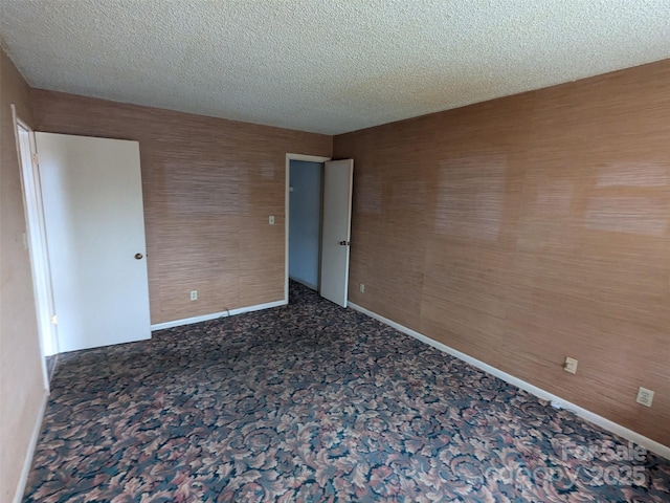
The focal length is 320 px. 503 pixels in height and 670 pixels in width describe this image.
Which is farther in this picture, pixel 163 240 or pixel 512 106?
pixel 163 240

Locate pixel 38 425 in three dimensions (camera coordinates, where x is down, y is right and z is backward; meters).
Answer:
(1.14, -1.94, -2.11)

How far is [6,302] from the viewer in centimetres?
168

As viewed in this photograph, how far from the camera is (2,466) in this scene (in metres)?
1.46

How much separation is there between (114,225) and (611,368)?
4355mm

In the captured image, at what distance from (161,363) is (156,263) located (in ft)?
3.81

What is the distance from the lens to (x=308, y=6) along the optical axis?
1.52 metres

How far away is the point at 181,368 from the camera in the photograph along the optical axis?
116 inches

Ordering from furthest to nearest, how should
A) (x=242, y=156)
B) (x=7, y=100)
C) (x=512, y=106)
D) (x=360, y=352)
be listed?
1. (x=242, y=156)
2. (x=360, y=352)
3. (x=512, y=106)
4. (x=7, y=100)

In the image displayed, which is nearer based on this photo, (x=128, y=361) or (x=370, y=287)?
(x=128, y=361)

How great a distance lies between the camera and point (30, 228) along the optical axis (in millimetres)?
2752

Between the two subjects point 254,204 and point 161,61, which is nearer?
point 161,61

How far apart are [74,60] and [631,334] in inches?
167

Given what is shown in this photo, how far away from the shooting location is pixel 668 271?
6.53 feet

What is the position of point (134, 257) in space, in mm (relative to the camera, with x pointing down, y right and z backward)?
(59, -2058, -3311)

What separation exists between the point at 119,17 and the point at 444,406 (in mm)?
3227

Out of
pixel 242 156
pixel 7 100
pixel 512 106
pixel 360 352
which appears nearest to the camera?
pixel 7 100

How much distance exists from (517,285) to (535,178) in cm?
89

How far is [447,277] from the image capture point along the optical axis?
3326 mm

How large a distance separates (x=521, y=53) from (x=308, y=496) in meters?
2.81

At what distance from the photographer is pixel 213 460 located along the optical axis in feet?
6.35

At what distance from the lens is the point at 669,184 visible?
1959 millimetres

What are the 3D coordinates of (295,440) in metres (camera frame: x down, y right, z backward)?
(1.24, -0.26, -2.11)
